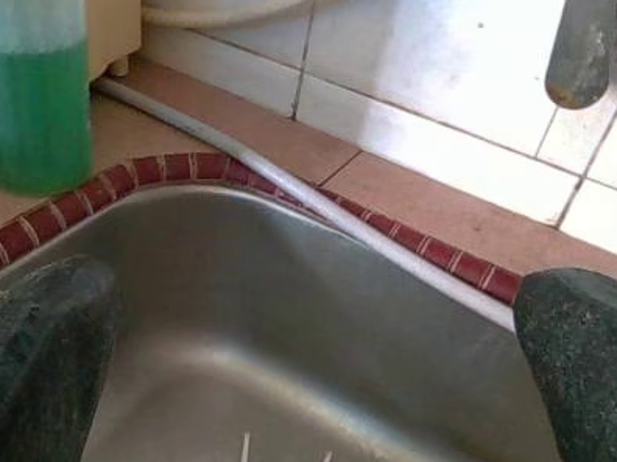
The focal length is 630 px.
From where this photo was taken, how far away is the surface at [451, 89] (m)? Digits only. 0.392
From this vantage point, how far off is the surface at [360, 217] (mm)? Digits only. 376
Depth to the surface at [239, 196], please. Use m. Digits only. 0.389
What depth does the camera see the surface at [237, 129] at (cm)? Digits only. 43.1
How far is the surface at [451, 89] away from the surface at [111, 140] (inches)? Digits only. 8.5
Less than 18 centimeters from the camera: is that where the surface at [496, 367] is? no
